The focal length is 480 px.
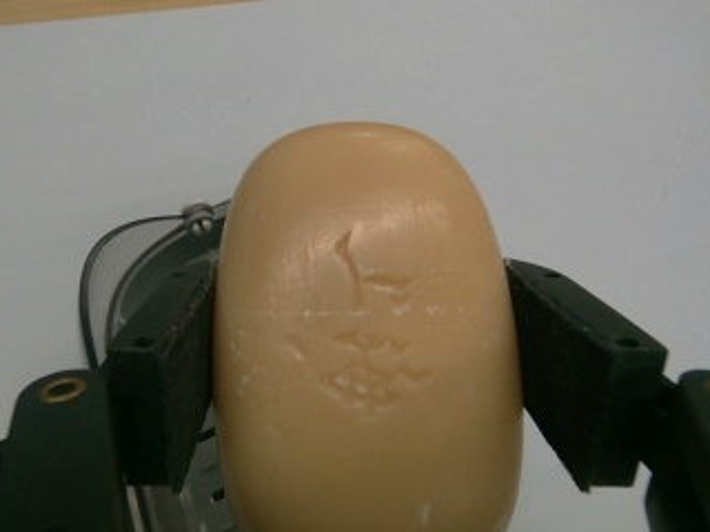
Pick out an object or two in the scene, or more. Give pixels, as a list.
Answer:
- clear greyish dish (120, 256)

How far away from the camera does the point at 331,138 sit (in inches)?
3.70

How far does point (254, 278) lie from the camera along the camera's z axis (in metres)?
0.081

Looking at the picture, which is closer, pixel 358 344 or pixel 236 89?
pixel 358 344

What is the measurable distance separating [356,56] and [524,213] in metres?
0.130

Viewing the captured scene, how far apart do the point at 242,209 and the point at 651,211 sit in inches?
8.65

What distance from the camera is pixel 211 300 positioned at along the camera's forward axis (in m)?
0.085

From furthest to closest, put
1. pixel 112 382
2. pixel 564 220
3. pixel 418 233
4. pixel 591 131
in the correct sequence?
pixel 591 131 > pixel 564 220 > pixel 418 233 > pixel 112 382

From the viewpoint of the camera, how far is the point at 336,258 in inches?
3.19

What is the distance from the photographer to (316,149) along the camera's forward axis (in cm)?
9.2

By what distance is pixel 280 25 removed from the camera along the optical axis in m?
0.282

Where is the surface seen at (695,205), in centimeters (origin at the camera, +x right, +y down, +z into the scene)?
(16.1, -2.9, 24.5)

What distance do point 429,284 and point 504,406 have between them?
0.024 meters

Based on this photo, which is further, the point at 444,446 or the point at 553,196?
the point at 553,196

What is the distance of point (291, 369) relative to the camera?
0.076 meters

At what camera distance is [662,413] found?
70 millimetres

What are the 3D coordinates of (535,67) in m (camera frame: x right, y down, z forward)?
(0.103, -0.114, 0.287)
